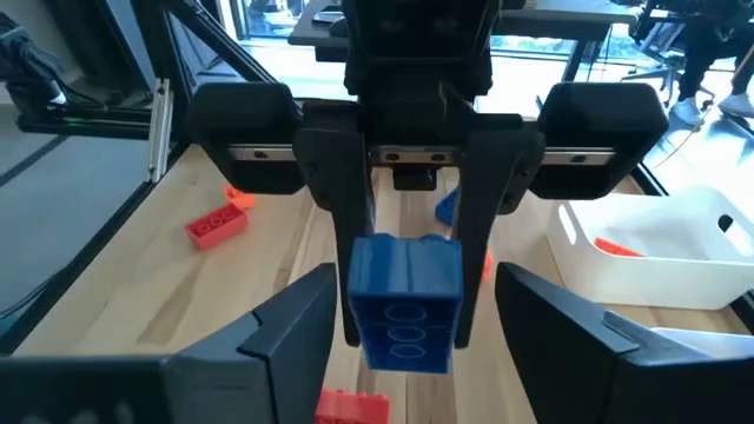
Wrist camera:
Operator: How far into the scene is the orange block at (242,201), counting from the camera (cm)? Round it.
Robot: About 49 cm
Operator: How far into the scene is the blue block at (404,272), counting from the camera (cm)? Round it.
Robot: About 10 cm
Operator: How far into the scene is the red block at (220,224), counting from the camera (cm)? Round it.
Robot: About 46 cm
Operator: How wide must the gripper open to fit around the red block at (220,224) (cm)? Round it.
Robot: About 4 cm
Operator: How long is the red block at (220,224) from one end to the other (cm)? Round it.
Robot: About 6 cm
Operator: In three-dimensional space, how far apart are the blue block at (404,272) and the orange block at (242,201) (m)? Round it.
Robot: About 0.44 m
